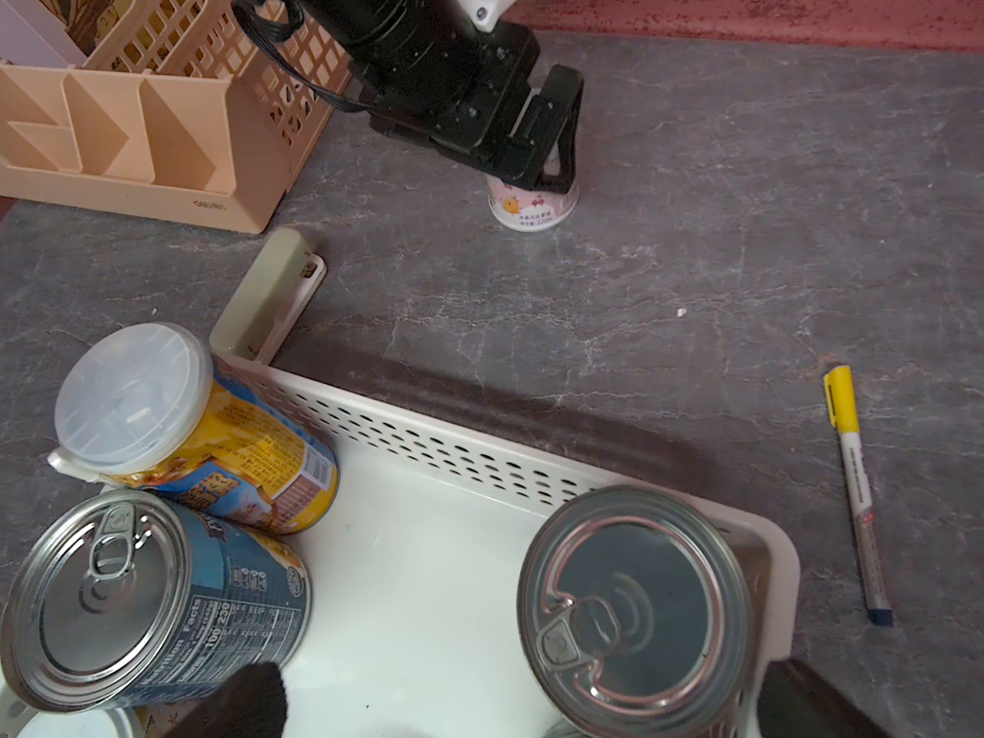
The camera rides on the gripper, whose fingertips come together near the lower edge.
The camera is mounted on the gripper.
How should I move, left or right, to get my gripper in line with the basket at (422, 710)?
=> The lateral correction needed for the basket at (422, 710) is to the left.
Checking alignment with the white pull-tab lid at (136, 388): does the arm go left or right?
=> The side of the gripper that the white pull-tab lid at (136, 388) is on is the left.
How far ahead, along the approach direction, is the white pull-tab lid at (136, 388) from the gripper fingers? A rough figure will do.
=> The axial distance from the jaws to the white pull-tab lid at (136, 388) is 14 cm.
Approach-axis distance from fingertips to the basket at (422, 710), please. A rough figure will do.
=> Projected onto the approach axis, the distance from the fingertips to the basket at (422, 710) comes to 12 cm.
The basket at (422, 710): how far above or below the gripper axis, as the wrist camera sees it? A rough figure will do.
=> In the gripper frame, the vertical correction needed to align with the basket at (422, 710) is 18 cm down.
